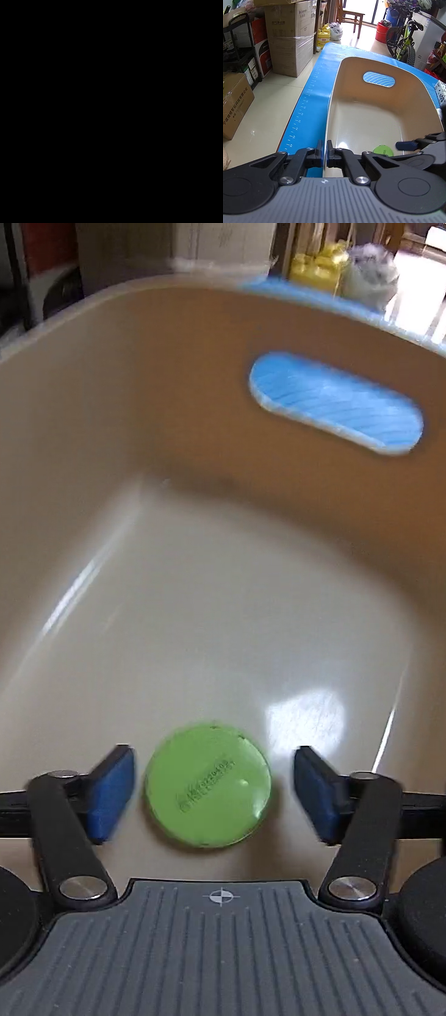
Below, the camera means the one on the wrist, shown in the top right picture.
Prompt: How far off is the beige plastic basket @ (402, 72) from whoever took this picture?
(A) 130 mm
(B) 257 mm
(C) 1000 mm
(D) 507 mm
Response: (B)

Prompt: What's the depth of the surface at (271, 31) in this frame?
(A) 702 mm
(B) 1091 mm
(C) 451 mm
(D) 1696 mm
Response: (A)

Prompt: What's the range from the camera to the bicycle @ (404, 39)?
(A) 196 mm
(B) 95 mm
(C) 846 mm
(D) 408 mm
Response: (C)

